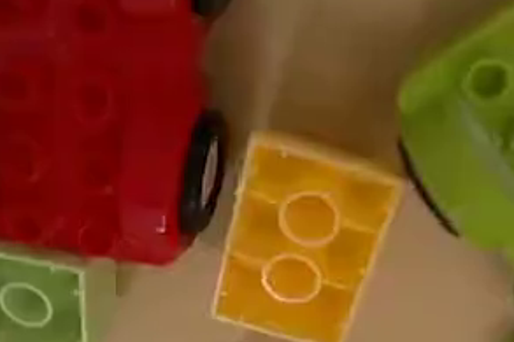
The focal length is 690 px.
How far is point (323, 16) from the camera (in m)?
0.14
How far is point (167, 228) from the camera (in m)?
0.14
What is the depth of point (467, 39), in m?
0.12
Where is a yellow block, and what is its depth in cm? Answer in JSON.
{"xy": [304, 225], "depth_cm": 14.5}
